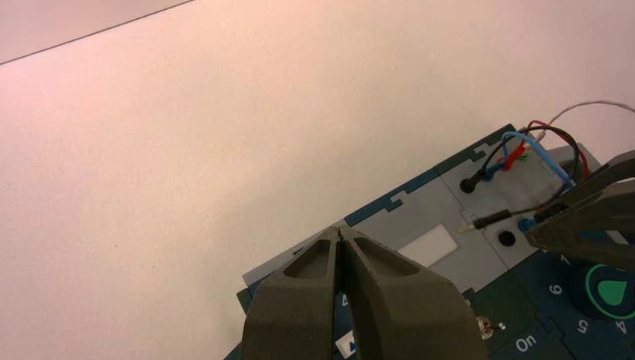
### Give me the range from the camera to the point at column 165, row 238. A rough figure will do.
0.37 meters

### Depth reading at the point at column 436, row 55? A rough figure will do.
0.47 meters

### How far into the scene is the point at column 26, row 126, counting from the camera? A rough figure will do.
0.41 meters

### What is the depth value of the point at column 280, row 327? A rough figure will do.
0.07 meters

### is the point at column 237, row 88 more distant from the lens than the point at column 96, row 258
Yep

